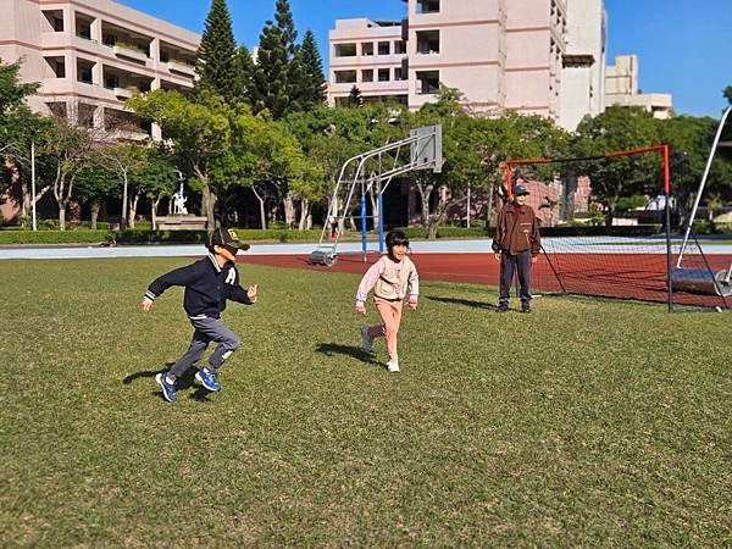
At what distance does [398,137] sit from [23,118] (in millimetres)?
19717

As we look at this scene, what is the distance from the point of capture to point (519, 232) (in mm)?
11000

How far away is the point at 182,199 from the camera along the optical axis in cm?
4653

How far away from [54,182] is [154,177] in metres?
5.93

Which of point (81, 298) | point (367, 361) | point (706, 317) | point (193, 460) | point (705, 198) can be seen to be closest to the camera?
point (193, 460)

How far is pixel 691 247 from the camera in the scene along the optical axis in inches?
1067

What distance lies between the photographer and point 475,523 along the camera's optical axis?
3715mm

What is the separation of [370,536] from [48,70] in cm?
4972

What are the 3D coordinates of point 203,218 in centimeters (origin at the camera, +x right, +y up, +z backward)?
(-850, 290, -3881)

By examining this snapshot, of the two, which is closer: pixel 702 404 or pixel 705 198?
pixel 702 404

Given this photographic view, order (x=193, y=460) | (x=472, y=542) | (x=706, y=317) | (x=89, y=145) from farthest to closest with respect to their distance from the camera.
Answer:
(x=89, y=145), (x=706, y=317), (x=193, y=460), (x=472, y=542)

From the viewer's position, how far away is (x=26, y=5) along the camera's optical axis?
45.2 m

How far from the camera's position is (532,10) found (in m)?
55.7

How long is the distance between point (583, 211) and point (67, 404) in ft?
147

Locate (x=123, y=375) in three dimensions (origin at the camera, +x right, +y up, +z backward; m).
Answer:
(-2.25, -0.94, -6.92)

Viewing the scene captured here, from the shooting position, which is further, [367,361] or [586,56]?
[586,56]

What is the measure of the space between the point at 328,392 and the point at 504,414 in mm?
1518

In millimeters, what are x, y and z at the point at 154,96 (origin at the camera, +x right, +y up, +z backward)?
(-9328, 7822, -32781)

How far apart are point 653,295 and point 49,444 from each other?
36.1 ft

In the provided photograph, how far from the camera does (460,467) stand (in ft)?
14.7

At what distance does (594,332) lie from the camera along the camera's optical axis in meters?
9.05

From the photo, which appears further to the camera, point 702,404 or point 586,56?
point 586,56

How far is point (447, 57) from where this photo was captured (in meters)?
53.9
